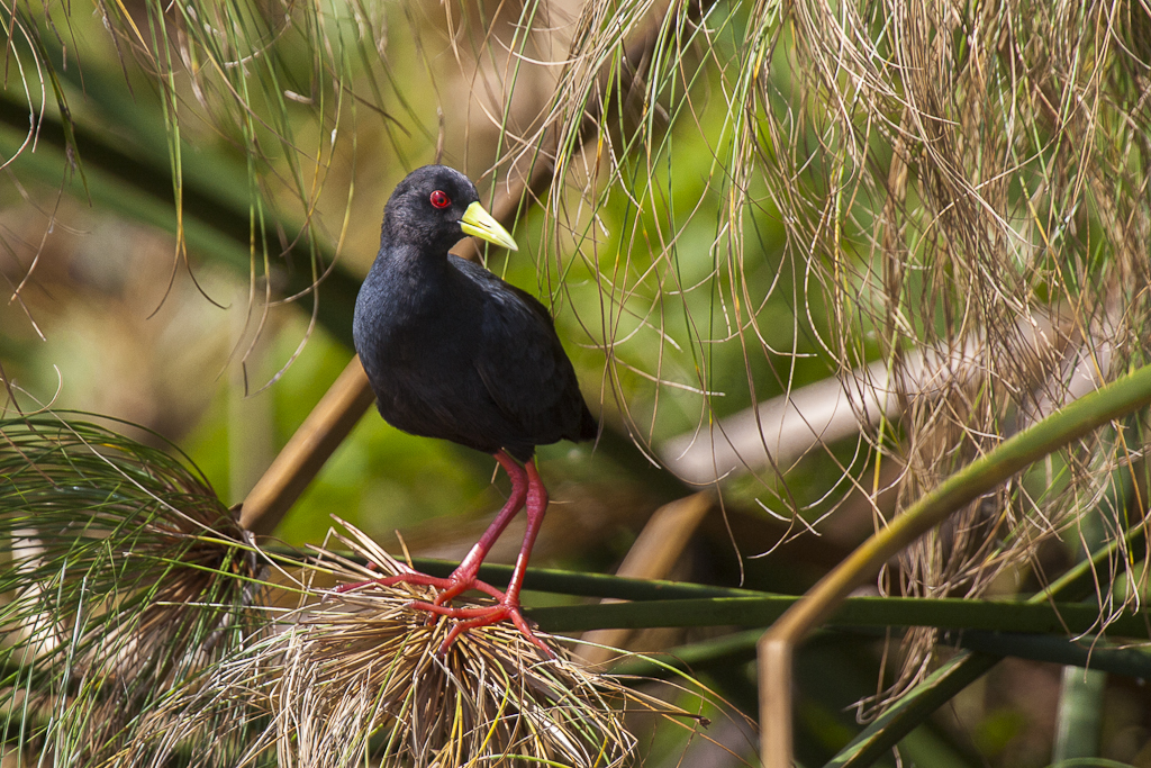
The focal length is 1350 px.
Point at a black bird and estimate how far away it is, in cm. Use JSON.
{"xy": [467, 367], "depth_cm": 47.0}
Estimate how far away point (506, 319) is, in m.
0.47
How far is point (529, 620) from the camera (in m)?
0.50
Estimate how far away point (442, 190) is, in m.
0.45
